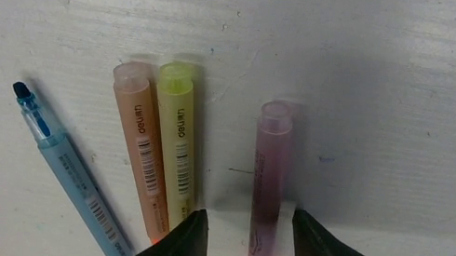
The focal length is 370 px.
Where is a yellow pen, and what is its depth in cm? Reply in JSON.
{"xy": [174, 87], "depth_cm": 11.4}
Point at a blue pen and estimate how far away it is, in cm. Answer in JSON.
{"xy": [56, 149], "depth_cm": 14.1}
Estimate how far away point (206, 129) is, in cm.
13.1
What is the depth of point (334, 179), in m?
0.13
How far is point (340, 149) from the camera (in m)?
0.12
